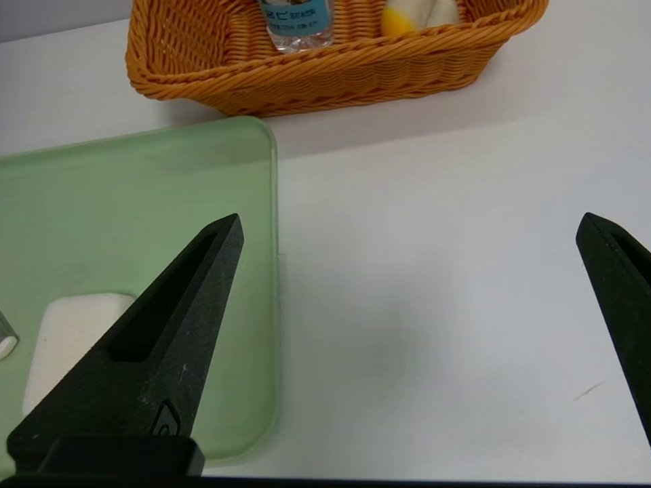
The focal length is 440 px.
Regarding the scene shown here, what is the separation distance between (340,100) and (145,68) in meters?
0.147

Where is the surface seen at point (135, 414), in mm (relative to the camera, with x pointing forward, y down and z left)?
(67, 25, 28)

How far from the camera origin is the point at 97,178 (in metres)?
0.410

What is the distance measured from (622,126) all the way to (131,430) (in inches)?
14.98

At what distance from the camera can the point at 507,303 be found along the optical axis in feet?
0.945

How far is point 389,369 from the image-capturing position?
0.950 ft

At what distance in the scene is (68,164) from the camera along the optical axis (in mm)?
424

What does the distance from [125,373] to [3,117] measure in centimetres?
51.1

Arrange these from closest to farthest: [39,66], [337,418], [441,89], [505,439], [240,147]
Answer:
[505,439]
[337,418]
[441,89]
[240,147]
[39,66]

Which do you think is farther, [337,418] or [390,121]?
[390,121]

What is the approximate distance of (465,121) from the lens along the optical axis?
0.351m

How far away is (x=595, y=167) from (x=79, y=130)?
45.6 centimetres

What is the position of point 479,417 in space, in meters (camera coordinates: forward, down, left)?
(0.266, 0.109, -0.097)

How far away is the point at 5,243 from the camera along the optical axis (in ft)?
1.325

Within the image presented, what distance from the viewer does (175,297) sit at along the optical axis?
0.306 feet

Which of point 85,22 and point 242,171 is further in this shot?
point 85,22

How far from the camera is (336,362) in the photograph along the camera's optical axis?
0.985ft

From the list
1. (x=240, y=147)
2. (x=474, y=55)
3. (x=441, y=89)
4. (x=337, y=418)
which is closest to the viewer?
(x=337, y=418)

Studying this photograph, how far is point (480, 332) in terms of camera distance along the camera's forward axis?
0.935ft

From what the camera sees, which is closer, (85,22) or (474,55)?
(474,55)

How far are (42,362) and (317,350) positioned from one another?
0.614ft

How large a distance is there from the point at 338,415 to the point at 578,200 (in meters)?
0.228

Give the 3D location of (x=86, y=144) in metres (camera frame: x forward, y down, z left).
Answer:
(0.418, -0.090, 0.213)
